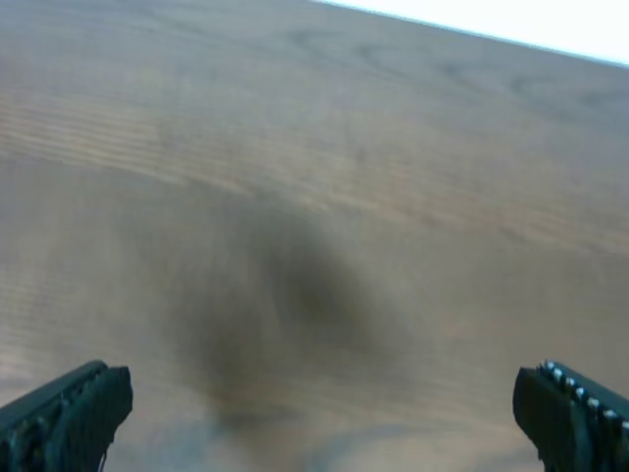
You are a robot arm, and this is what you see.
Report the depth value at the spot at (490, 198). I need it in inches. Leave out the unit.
17.1

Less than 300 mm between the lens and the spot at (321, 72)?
No.

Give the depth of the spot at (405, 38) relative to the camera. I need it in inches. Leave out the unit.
22.0

